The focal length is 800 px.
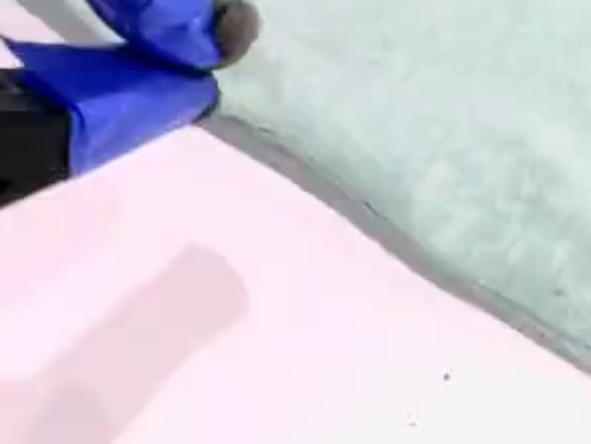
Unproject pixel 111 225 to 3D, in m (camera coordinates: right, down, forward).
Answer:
(-0.033, 0.000, 0.144)

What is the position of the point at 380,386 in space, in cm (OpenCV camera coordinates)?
(1.2, 2.4, 11.8)

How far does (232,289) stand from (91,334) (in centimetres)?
2.5

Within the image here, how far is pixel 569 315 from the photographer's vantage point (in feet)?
0.379

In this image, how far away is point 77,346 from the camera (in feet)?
0.440

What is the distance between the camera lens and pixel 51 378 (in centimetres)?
13.3

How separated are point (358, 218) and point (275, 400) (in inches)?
1.26

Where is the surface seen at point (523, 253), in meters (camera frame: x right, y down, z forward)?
(0.034, 0.004, 0.121)

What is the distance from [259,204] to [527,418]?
55 mm

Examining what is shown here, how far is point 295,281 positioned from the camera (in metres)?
0.129

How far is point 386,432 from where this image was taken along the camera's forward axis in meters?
0.115

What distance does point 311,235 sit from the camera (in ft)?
0.435

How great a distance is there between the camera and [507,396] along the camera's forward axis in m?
0.114

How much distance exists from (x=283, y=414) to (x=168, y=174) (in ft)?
0.165

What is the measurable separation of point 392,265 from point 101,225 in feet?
0.176

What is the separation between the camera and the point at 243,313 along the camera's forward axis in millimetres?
129

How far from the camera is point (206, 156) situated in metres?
0.146
